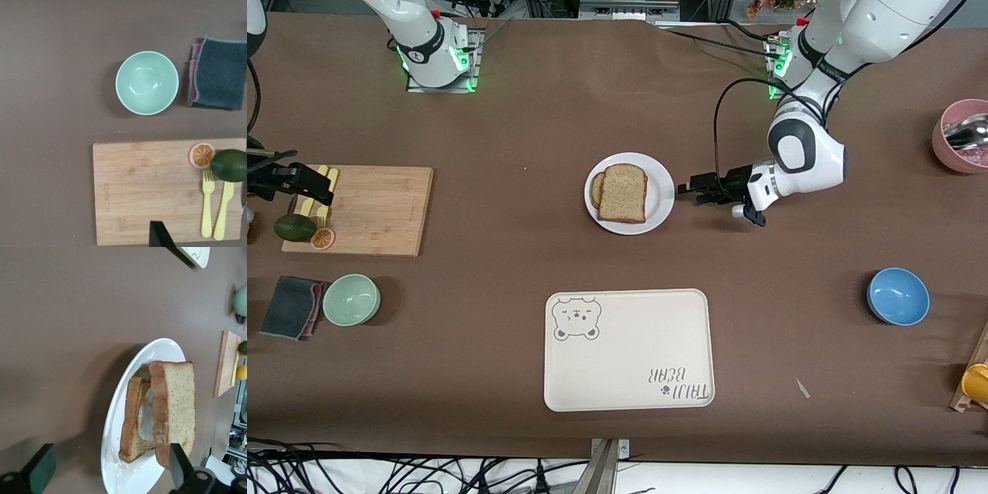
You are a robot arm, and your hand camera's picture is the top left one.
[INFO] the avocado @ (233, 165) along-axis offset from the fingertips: 32.4cm
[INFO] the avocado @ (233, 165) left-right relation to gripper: Right
